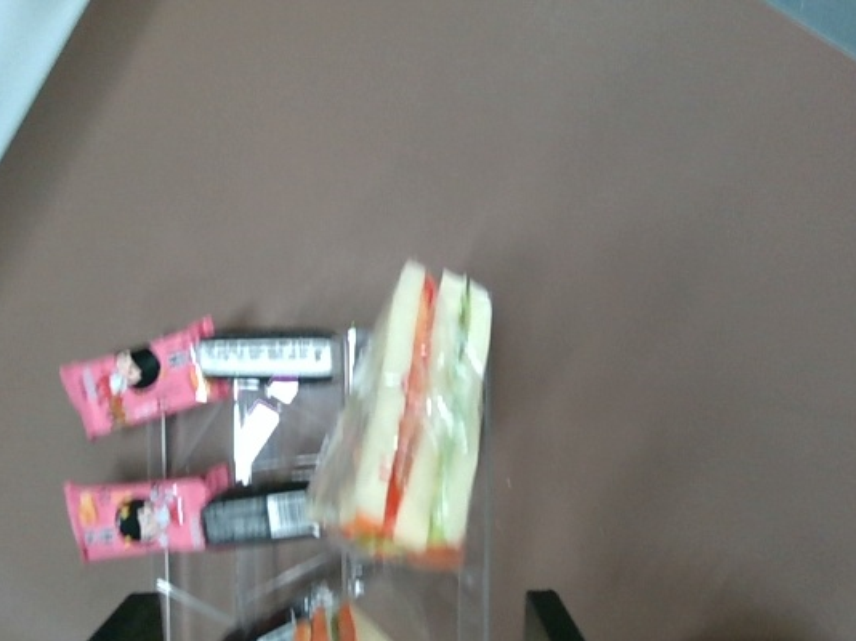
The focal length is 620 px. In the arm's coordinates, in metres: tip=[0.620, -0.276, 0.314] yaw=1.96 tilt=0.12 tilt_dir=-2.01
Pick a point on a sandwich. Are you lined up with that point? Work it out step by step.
Sandwich: at (393, 479)
Going straight down, the gripper lands at: (378, 525)
Offset right in the picture ≈ 0.005 m
Offset up in the picture ≈ 0.015 m
Picture right, in the arm's axes = (cos(yaw), sin(yaw)) = (cos(1.96), sin(1.96)) = (-0.379, 0.925)
Picture up, in the arm's axes = (-sin(yaw), cos(yaw)) = (-0.925, -0.379)
Move = offset right * picture right + offset up * picture up = 0.005 * (-0.379, 0.925) + 0.015 * (-0.925, -0.379) = (-0.016, -0.001) m
Target = tip + move = (0.620, -0.276) + (-0.016, -0.001) = (0.604, -0.277) m
Distance to move = sqrt((-0.016)^2 + (-0.001)^2) = 0.016 m
Lined up (within 0.02 m)? 0.016 < 0.02, so yes
